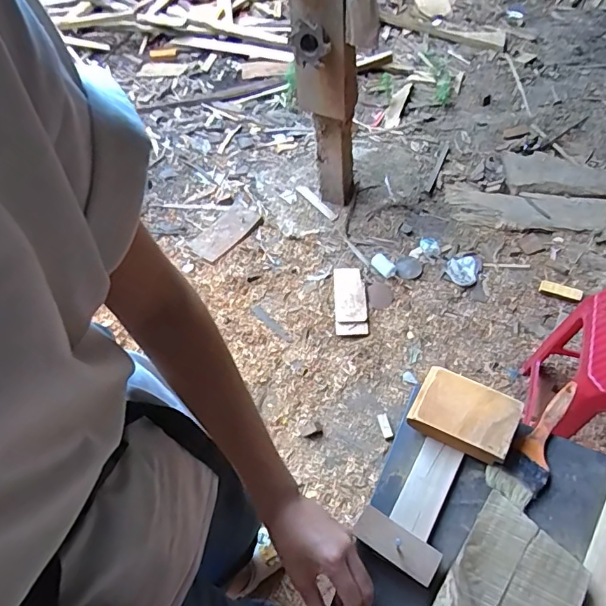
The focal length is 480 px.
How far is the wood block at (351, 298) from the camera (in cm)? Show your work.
Edges: (349, 267), (352, 337)
True size across the line of sight ~ 22.7 cm
Size in pixels = sqrt((352 - 349)**2 + (337 - 267)**2) = 70 px
Distance from the camera = focal length * true size / size in pixels = 480 * 22.7 / 70 = 155.7 cm
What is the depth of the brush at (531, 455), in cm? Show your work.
Edges: (577, 384), (487, 484)
True size across the line of sight ~ 15.7 cm
Size in pixels = sqrt((577 - 487)**2 + (484 - 384)**2) = 135 px
Distance from the camera = focal length * true size / size in pixels = 480 * 15.7 / 135 = 55.8 cm
